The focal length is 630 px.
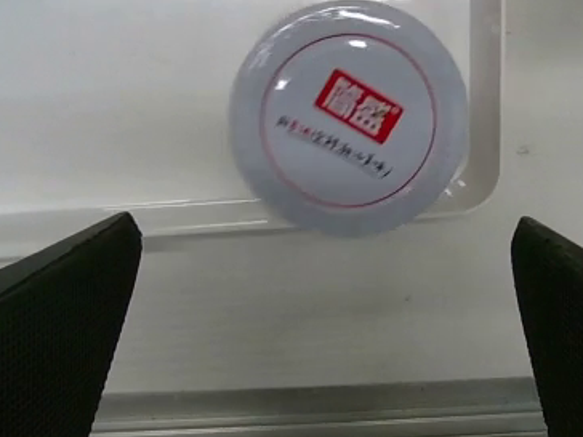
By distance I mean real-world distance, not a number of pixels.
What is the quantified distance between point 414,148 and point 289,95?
35 mm

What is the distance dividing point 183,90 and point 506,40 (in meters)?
0.13

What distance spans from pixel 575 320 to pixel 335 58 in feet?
0.27

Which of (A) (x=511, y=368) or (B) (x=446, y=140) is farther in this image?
(A) (x=511, y=368)

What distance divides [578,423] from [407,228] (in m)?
0.16

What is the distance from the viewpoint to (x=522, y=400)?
294 mm

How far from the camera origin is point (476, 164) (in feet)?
0.85

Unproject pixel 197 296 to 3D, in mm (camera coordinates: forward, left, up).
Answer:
(276, 39, -33)

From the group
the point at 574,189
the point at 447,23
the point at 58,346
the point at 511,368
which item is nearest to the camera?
the point at 58,346

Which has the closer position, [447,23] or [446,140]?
[446,140]

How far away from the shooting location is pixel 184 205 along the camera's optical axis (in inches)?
10.23

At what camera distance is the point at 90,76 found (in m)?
0.25

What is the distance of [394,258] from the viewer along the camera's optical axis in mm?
271

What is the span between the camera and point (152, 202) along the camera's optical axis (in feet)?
0.86

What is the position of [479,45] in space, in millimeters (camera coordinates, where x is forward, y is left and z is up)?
(243, -76, 70)

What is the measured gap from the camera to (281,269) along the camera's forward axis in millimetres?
273

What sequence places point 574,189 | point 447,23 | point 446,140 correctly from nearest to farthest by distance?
point 446,140 < point 447,23 < point 574,189

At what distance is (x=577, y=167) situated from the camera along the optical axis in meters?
0.26

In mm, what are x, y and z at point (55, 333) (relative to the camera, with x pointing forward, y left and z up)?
(116, 41, -20)

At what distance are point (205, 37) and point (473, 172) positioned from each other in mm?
122

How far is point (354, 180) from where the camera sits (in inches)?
6.32

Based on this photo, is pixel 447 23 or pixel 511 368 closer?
pixel 447 23

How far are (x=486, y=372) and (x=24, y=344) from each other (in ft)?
0.75
